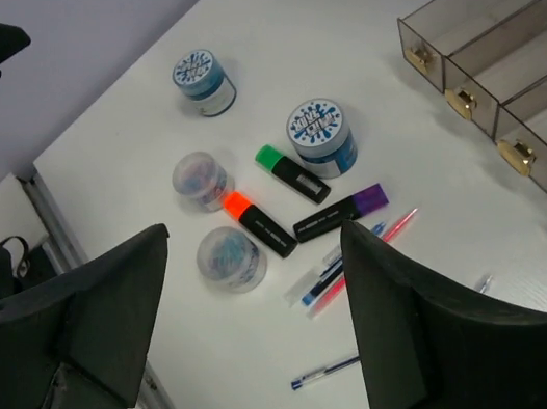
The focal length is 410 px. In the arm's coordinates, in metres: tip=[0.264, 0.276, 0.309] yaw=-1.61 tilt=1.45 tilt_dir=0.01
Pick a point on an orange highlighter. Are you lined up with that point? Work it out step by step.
Orange highlighter: at (239, 207)
Going straight down, the gripper lands at: (375, 353)
Error right in the picture ≈ -0.130 m
Error up in the picture ≈ 0.166 m
Picture right, in the arm's axes = (cos(yaw), sin(yaw)) = (cos(-1.61), sin(-1.61)) = (-0.039, -0.999)
Picture up, in the arm's axes = (-sin(yaw), cos(yaw)) = (0.999, -0.039)
Move = error right · picture right + error up · picture up = -0.130 · (-0.039, -0.999) + 0.166 · (0.999, -0.039) = (0.171, 0.123) m
Target = tip + move = (0.264, 0.276) + (0.171, 0.123) = (0.435, 0.399) m
Distance to move = √(0.171² + 0.123²) = 0.211 m
Lined up (within 0.02 m)? 0.211 ≥ 0.02, so no
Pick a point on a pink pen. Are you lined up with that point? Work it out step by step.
Pink pen: at (404, 221)
Going straight down, the gripper lands at: (375, 353)
Error right in the picture ≈ 0.047 m
Error up in the picture ≈ 0.122 m
Picture right, in the arm's axes = (cos(yaw), sin(yaw)) = (cos(-1.61), sin(-1.61)) = (-0.039, -0.999)
Picture up, in the arm's axes = (-sin(yaw), cos(yaw)) = (0.999, -0.039)
Move = error right · picture right + error up · picture up = 0.047 · (-0.039, -0.999) + 0.122 · (0.999, -0.039) = (0.120, -0.052) m
Target = tip + move = (0.264, 0.276) + (0.120, -0.052) = (0.384, 0.224) m
Distance to move = √(0.120² + (-0.052)²) = 0.131 m
Lined up (within 0.02 m)? 0.131 ≥ 0.02, so no
